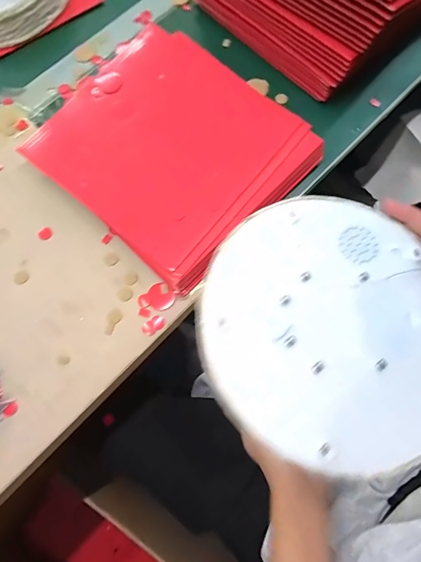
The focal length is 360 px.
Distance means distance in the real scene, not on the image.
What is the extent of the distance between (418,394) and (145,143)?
0.350 meters

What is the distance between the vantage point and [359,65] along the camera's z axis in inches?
17.57

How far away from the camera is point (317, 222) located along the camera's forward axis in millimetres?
302

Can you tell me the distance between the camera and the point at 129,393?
0.457m

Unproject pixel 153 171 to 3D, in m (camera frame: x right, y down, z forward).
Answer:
(-0.061, -0.117, 0.382)

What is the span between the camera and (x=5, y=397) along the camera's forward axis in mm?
336

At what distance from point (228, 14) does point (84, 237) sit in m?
0.327

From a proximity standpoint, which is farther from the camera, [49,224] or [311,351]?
[49,224]

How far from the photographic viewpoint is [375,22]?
1.155 feet

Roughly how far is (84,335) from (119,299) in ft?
0.161

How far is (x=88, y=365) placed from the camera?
34.7cm

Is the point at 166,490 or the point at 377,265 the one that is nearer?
the point at 377,265

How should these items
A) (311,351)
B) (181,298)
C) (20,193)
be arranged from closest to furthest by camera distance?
(311,351) → (181,298) → (20,193)

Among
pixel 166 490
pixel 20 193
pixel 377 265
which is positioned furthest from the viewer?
pixel 166 490

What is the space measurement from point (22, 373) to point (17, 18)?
0.431 metres

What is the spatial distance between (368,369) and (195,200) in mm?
228

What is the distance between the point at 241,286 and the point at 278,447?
115 millimetres

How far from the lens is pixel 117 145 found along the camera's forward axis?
390mm

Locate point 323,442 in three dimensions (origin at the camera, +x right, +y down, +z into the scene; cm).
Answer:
(7.7, 11.0, 24.3)

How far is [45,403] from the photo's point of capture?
334 mm

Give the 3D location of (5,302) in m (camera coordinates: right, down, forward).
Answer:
(-0.208, 0.022, 0.363)

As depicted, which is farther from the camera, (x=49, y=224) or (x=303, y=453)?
(x=49, y=224)

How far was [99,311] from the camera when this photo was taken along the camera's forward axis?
0.364 m
